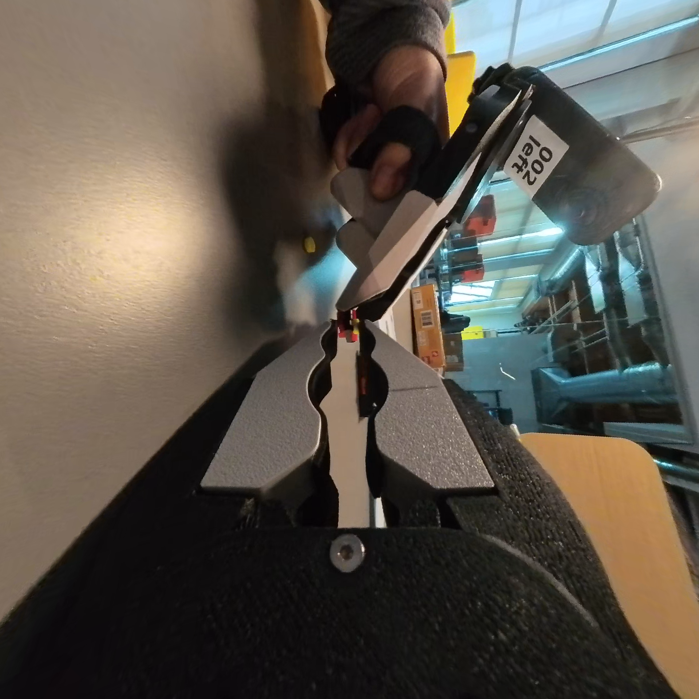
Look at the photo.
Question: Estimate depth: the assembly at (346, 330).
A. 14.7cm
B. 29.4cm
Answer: A.

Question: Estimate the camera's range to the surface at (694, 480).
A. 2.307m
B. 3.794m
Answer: A.

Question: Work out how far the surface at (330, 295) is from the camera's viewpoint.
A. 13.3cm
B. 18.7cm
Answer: B.

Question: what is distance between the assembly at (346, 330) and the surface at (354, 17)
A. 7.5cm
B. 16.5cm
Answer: B.

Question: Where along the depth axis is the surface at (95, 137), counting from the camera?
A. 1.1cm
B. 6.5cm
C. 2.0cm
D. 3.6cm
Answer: B.

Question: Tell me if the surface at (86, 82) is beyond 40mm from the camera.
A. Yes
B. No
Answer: A.

